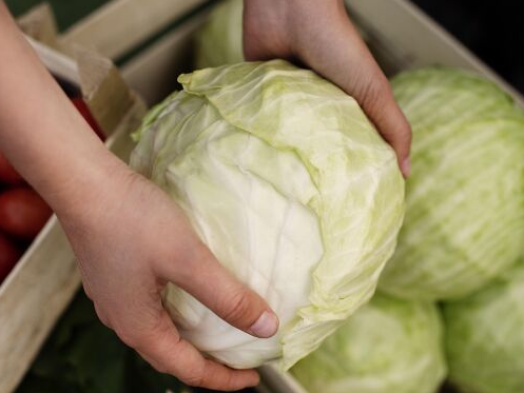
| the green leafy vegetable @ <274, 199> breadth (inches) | 6.9 |
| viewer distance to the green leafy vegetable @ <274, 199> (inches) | 20.9 |
